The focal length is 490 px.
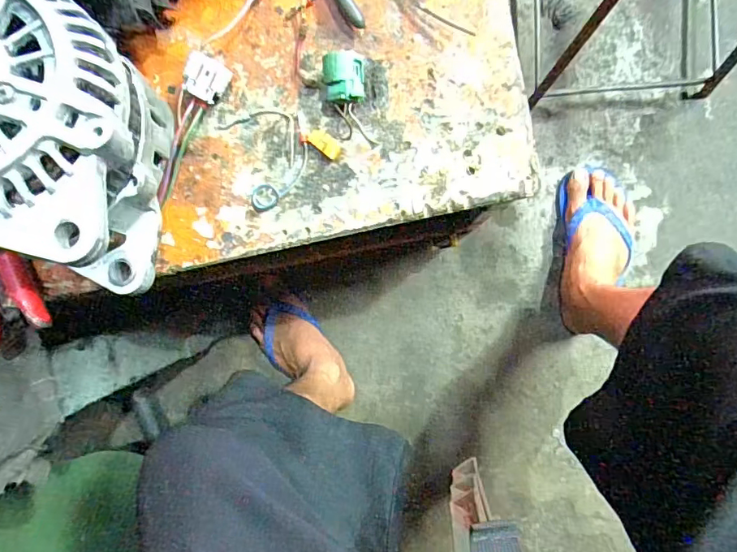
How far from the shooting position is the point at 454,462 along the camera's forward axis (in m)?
0.827

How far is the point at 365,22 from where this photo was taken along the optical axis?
0.325 metres

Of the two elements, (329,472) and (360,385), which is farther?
(360,385)

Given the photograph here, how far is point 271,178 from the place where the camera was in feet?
1.119

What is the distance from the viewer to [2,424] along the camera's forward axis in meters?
0.397

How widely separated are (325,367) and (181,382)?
0.317 meters

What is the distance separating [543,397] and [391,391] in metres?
0.248

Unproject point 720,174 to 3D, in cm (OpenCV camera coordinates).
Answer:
(54.5, -15.8, 75.9)

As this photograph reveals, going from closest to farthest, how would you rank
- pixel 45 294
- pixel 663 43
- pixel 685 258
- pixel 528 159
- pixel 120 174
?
pixel 120 174 < pixel 528 159 < pixel 45 294 < pixel 685 258 < pixel 663 43

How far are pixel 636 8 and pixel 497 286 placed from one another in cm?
47.6

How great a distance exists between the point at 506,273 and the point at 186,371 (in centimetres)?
59.1

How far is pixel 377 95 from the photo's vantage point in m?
0.329

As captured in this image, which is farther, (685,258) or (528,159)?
(685,258)

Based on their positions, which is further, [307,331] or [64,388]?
[307,331]

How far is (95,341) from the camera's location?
20.86 inches

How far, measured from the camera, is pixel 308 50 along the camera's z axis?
0.334m

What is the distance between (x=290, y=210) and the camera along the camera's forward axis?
0.340 metres

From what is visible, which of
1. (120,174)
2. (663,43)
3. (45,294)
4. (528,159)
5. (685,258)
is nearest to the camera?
(120,174)

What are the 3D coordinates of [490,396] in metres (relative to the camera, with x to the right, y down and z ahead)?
(0.203, 0.200, 0.812)

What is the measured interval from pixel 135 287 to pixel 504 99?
26.2 centimetres

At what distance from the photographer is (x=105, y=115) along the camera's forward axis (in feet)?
0.780

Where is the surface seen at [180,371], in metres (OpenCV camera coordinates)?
(-0.345, 0.175, 0.899)

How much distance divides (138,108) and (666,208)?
0.765 m
